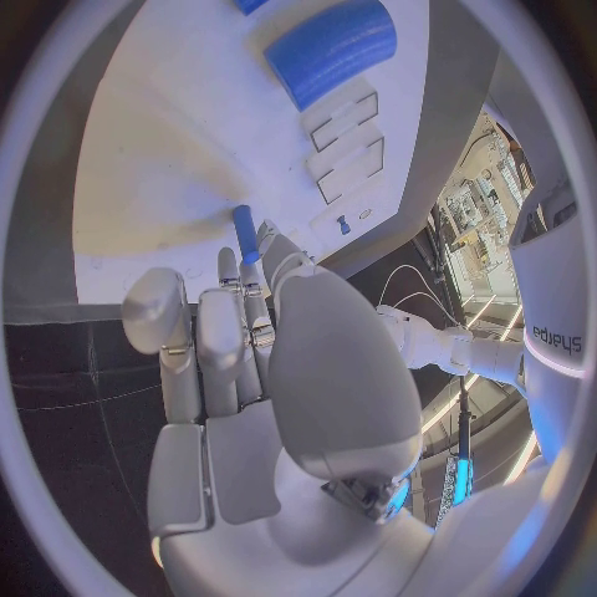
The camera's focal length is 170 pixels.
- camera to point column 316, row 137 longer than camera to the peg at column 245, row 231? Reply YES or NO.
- NO
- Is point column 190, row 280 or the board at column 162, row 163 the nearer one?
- That would be the board at column 162, row 163.
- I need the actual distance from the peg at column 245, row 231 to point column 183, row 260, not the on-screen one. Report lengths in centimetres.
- I'd say 9.4 centimetres.
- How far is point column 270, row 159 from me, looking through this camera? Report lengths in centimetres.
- Estimated at 11.3 centimetres.
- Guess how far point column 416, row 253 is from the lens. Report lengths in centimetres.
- 64.8 centimetres from the camera.
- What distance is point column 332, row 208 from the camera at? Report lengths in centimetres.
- Depth: 19.9 centimetres.
